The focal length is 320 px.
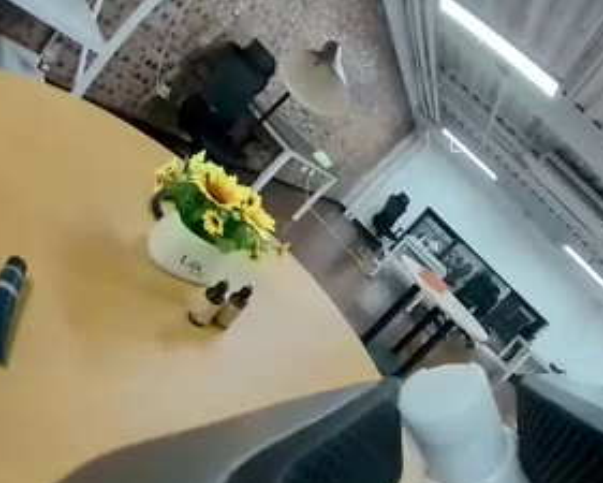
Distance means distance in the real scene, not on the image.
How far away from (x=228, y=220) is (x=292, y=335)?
10.66 inches

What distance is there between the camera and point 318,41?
9.772 feet

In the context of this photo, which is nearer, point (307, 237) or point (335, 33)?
point (335, 33)

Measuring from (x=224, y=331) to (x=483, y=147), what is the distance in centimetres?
531.4

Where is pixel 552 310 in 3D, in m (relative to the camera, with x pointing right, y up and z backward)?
(4.046, -1.307, -4.271)

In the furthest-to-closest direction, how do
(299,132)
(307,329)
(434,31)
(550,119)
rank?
(299,132) > (434,31) > (550,119) > (307,329)

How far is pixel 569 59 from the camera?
1.79m

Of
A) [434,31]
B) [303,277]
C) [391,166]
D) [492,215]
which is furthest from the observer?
[391,166]

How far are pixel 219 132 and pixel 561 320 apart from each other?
18.418ft

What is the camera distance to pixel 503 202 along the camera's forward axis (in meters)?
4.55

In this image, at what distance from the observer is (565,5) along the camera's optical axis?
143.7 cm

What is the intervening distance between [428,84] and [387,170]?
6.224 feet

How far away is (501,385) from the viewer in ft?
14.32

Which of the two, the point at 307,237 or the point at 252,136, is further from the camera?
the point at 307,237

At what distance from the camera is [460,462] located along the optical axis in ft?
0.28

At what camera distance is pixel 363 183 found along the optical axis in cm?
582.7

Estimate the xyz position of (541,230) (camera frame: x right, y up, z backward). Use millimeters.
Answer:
(3799, 117, -4235)

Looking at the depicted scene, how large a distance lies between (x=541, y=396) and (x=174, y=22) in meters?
2.71

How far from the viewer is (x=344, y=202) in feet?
20.07

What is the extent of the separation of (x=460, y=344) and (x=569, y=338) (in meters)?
1.98

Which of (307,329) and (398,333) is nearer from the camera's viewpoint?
(307,329)

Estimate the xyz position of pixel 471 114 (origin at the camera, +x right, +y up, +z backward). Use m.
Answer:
(2.418, 1.951, -4.182)

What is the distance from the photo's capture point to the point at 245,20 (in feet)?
7.81
